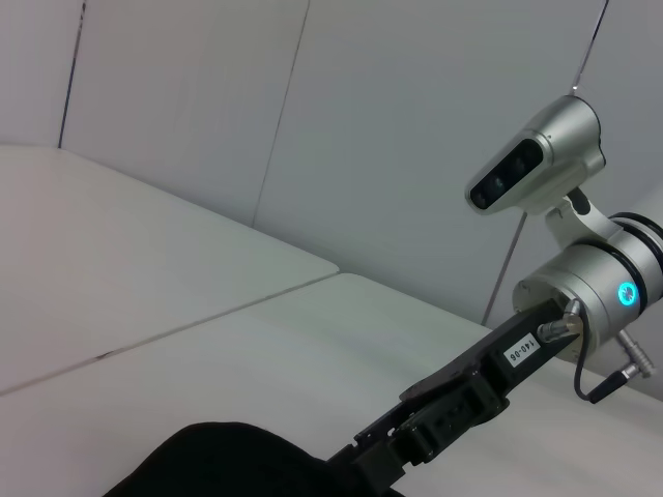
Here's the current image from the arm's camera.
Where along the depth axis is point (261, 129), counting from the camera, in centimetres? 94.0 cm or so.
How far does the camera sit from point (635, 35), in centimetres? 73.8 cm from the camera.
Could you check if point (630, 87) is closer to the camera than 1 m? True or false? true
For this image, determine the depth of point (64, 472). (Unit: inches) I'd say 14.2 in.
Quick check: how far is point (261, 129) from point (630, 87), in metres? About 0.492 m apart.
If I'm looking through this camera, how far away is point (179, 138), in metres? Its depth is about 0.995 m.
